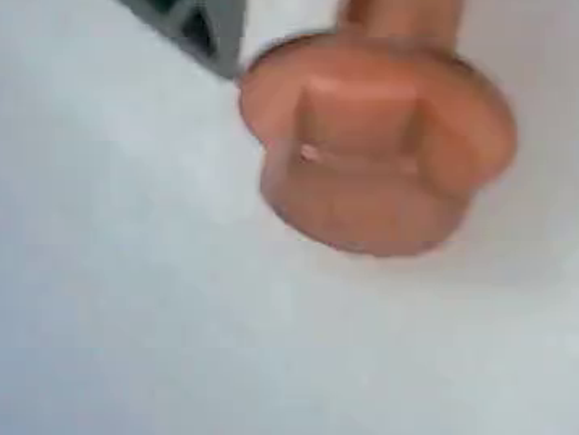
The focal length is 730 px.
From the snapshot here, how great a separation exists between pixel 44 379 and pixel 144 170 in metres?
0.061

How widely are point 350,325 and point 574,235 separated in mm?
51

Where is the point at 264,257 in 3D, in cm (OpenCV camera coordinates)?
(-0.5, 0.9, 15.6)

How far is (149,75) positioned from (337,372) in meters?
0.077

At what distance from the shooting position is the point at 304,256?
155 millimetres

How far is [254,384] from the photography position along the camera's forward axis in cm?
17.0

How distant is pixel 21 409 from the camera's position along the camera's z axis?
182mm

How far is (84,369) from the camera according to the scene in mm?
174

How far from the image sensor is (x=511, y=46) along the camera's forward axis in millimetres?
132

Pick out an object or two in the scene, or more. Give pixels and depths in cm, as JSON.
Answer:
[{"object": "white paper", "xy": [63, 418], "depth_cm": 18.1}]

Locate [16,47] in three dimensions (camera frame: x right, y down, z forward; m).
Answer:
(-0.052, -0.033, 0.143)

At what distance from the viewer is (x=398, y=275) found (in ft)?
0.507

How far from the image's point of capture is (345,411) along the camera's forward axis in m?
0.171

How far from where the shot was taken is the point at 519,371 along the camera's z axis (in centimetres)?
16.2

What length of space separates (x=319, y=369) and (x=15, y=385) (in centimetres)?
7.2
